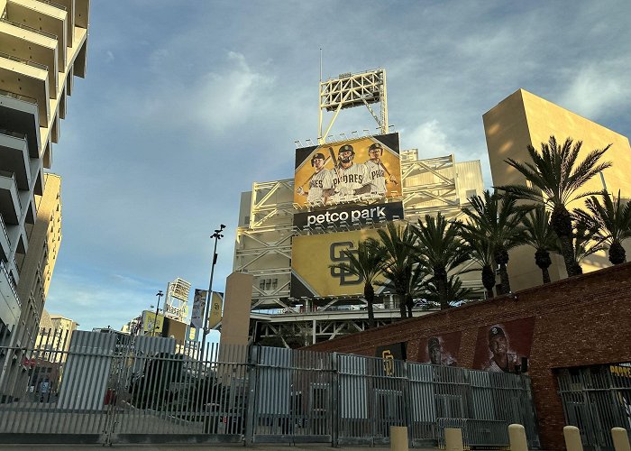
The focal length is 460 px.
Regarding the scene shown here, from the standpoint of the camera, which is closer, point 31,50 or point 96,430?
point 96,430

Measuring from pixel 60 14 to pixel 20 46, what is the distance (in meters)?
3.99

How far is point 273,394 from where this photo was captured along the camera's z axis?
13.2 meters

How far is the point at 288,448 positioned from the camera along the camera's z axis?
12102mm

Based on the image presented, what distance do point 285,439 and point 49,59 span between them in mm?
34674

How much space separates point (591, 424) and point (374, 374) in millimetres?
8514

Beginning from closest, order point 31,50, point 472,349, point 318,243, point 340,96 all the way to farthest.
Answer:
point 472,349
point 31,50
point 318,243
point 340,96

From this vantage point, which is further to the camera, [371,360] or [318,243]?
[318,243]

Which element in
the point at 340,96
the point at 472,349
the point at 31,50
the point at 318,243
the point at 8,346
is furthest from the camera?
the point at 340,96

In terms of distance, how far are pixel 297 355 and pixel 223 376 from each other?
2.47m

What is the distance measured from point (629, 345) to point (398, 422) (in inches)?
349

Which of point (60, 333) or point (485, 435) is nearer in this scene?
point (60, 333)

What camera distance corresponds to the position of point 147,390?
37.8 ft

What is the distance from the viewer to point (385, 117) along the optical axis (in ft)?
218

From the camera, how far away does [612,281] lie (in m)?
17.4

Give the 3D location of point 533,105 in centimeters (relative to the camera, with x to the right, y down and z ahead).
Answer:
(1819, -1006, 3816)

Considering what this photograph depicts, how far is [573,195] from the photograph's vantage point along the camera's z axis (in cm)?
3703

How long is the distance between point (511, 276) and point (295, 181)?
3557 centimetres

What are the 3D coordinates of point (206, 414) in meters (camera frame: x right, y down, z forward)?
(-2.89, 5.02, 12.13)

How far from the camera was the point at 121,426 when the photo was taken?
10.9 m

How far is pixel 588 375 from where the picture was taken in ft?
57.8

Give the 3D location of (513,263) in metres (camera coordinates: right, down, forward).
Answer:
(15.28, 2.96, 35.25)

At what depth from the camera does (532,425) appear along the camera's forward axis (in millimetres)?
18891
